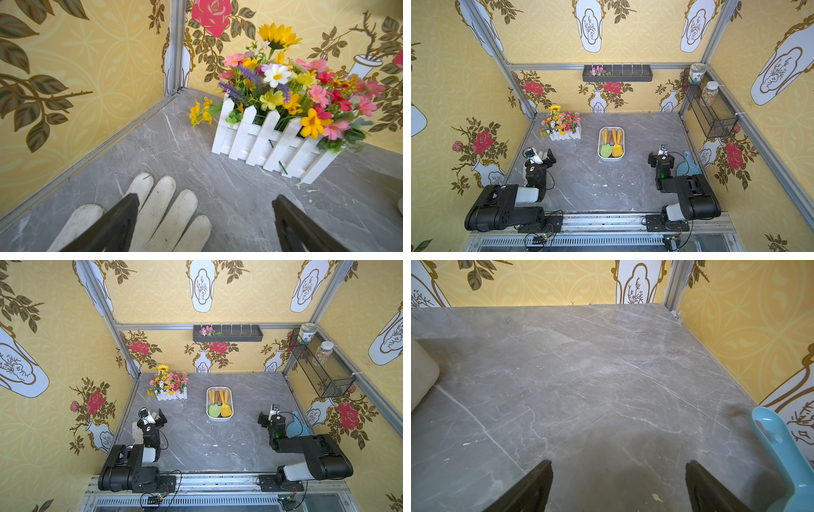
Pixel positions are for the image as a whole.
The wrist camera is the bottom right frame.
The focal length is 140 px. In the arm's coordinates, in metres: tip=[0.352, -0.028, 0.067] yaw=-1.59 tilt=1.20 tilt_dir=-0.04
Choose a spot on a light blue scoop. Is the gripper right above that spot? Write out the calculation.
Light blue scoop: at (777, 445)
Where the gripper would land: (611, 486)
Gap right in the image ≈ 0.176 m
Gap up in the image ≈ 0.033 m
Image right, in the arm's axes = (cos(yaw), sin(yaw)) = (cos(-1.59), sin(-1.59)) = (-0.019, -1.000)
Image up, in the arm's axes = (-sin(yaw), cos(yaw)) = (1.000, -0.019)
Move = gap right * image right + gap up * image up = 0.176 * (-0.019, -1.000) + 0.033 * (1.000, -0.019) = (0.030, -0.177) m
Goal = tip + move = (0.352, -0.028) + (0.030, -0.177) = (0.382, -0.205) m
Length of the move = sqrt(0.030^2 + (-0.177)^2) = 0.180 m
Lined up (within 0.02 m)? 0.180 >= 0.02, so no
